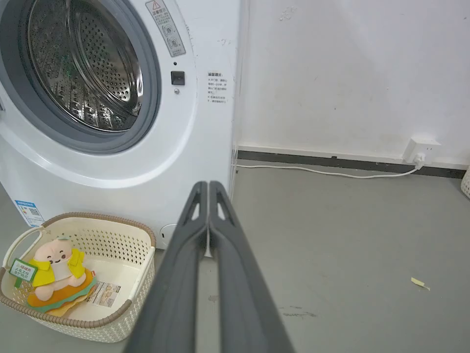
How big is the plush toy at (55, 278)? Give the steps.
Real size ≈ 14.6 cm
Edge pixels: (36, 251), (74, 304)
Apparent size = √((74 - 36)² + (304 - 251)²) = 65 px
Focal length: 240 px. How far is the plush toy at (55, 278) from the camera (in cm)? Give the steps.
Depth = focal length × real size / apparent size = 240 × 14.6 / 65 = 53.9 cm
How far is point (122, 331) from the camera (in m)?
0.457
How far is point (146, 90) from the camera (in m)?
0.415
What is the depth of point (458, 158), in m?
0.858
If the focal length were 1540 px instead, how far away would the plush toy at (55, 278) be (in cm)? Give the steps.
Depth = focal length × real size / apparent size = 1540 × 14.6 / 65 = 345.9 cm
